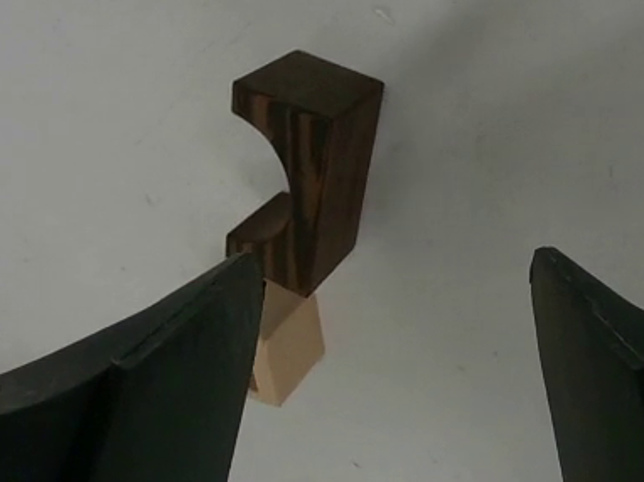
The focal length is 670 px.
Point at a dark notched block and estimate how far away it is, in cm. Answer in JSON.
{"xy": [312, 105], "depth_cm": 16.4}
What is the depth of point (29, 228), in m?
0.291
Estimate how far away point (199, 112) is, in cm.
21.9
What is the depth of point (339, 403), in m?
0.256
